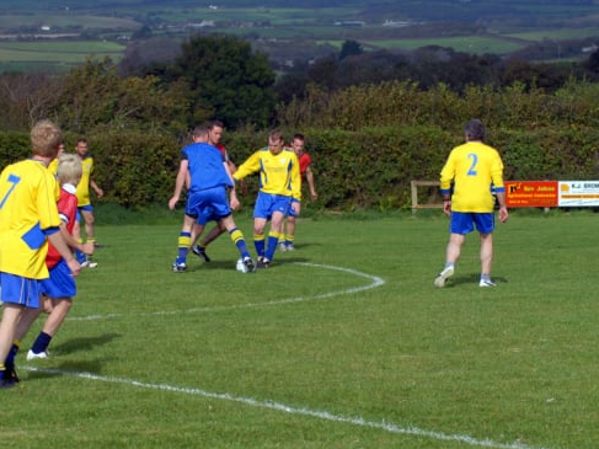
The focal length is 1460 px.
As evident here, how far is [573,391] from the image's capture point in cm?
1104

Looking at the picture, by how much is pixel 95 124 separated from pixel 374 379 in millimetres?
45209

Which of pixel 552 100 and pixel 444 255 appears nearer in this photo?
pixel 444 255

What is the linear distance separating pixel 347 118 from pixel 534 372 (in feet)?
143

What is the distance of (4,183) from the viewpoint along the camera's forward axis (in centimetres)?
1096

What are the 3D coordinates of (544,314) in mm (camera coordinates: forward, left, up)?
(15668, -2610, -959)

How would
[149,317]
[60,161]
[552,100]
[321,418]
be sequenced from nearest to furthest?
[321,418], [60,161], [149,317], [552,100]

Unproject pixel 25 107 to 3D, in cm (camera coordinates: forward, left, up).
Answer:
(5470, 1035, 441)

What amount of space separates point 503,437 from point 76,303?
29.4 ft

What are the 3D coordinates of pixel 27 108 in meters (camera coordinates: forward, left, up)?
(54.61, 10.24, 4.36)

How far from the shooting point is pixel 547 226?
3220 cm

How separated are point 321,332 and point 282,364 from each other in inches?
81.4

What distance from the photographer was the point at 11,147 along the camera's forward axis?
125ft

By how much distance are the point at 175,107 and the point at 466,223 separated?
2081 inches

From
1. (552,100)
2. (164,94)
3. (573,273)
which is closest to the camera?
(573,273)

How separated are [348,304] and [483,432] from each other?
745cm

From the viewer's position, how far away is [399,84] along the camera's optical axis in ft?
193

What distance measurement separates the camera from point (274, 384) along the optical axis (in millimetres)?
11473

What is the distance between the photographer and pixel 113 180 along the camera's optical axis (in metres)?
38.3

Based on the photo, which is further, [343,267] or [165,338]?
[343,267]

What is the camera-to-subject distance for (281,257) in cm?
2366

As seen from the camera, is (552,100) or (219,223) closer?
(219,223)

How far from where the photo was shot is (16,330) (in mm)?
11251
